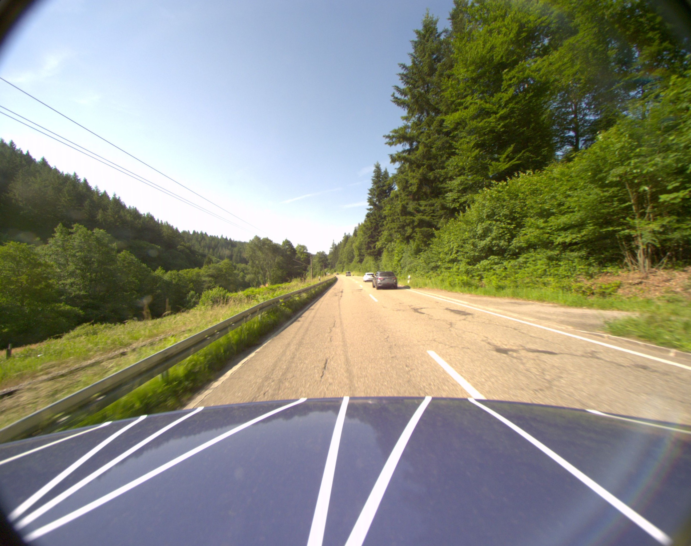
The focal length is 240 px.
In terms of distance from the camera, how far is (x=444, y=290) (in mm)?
17977

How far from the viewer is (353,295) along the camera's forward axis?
17267mm

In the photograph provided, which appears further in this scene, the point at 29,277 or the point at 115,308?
the point at 115,308

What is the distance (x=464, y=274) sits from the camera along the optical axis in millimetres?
19012

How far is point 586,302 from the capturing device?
9.20 metres

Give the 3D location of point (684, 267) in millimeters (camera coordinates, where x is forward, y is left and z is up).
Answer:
(10004, -13919, 363)

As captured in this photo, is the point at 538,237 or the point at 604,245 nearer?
the point at 604,245

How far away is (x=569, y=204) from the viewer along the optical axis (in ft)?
37.3

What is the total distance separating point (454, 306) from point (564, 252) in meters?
7.85

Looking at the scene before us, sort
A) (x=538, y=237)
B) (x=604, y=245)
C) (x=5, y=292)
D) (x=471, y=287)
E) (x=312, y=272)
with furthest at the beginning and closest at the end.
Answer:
(x=312, y=272), (x=5, y=292), (x=471, y=287), (x=538, y=237), (x=604, y=245)

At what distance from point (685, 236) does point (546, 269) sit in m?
4.66

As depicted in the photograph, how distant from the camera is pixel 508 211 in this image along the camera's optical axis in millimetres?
14823

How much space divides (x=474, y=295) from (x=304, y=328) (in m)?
11.6

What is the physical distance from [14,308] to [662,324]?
51.6 metres

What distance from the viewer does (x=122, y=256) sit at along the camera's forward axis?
6727 cm

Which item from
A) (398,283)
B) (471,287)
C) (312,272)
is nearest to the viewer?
(471,287)

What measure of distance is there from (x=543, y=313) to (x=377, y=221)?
5546cm

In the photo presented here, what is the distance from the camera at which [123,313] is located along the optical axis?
2310 inches

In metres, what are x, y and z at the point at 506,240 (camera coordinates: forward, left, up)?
(16.04, -10.59, 2.32)

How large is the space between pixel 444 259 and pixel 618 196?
36.6ft

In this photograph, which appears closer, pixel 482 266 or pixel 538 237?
pixel 538 237

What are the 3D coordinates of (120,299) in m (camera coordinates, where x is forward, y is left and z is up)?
(61.30, 57.13, -5.93)

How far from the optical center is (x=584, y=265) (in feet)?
39.0
